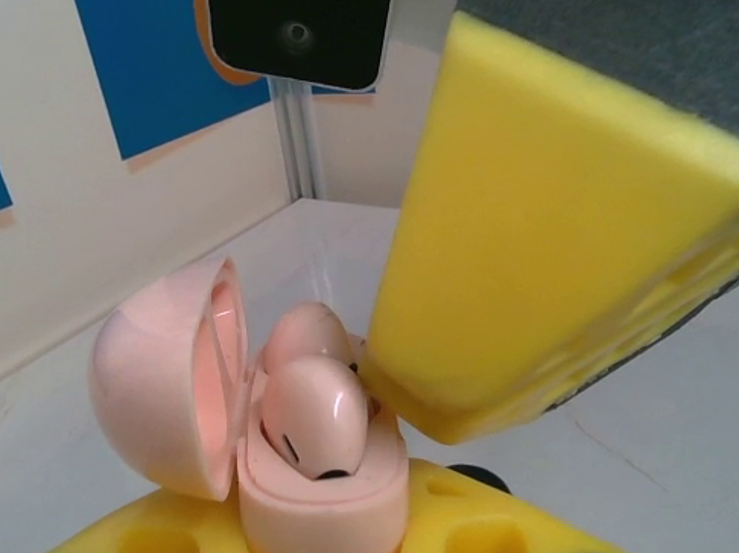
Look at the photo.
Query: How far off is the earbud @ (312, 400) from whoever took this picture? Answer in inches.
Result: 2.7in.
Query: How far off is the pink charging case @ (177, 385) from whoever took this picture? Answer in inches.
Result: 2.5in.
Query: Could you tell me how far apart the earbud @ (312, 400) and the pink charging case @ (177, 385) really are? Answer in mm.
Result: 16mm.
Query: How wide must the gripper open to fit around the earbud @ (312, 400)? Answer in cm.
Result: 1.3cm.
